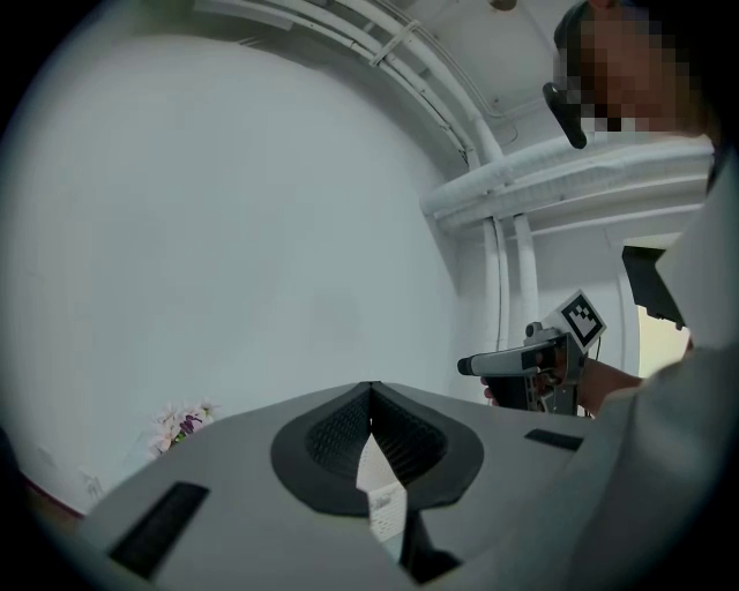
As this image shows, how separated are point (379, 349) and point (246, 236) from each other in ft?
1.945

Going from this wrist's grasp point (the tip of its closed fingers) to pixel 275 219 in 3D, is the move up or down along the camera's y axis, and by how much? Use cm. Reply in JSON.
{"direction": "up", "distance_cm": 28.4}

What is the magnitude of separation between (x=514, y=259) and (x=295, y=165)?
113.4 centimetres

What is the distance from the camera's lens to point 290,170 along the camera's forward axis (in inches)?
19.57

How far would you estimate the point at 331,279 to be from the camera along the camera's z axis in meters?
0.568

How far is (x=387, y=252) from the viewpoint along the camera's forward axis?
750 mm

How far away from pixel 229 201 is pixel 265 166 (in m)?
0.177

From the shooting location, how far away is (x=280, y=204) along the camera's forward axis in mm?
474

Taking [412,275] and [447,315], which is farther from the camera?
[447,315]

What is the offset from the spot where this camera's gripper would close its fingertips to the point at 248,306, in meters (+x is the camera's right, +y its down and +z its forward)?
(-0.325, -0.027, 0.291)

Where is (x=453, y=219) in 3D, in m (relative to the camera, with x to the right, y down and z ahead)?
(0.524, -0.487, 0.996)

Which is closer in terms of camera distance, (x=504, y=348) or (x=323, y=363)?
(x=323, y=363)

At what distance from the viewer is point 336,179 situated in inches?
24.14

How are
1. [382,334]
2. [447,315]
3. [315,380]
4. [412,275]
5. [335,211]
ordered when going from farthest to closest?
[447,315], [412,275], [382,334], [335,211], [315,380]

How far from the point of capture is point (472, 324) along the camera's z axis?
1056mm

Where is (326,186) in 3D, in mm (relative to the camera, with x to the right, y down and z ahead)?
(-167, -415, 583)

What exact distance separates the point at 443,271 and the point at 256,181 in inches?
41.25

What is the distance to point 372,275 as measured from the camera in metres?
0.683

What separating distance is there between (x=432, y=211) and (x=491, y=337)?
791 millimetres

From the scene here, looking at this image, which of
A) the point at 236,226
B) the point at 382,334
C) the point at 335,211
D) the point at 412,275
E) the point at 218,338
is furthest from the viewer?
the point at 412,275

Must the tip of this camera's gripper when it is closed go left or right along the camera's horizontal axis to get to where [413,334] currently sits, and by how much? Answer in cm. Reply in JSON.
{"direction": "right", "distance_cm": 20.1}

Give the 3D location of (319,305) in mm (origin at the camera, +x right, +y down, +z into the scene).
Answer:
(-160, 28, 531)

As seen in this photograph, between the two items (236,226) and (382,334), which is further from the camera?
(382,334)

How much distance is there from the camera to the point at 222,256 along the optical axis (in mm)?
365

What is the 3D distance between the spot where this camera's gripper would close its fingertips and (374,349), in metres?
0.567

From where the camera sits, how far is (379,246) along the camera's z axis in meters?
0.721

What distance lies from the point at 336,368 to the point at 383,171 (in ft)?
3.107
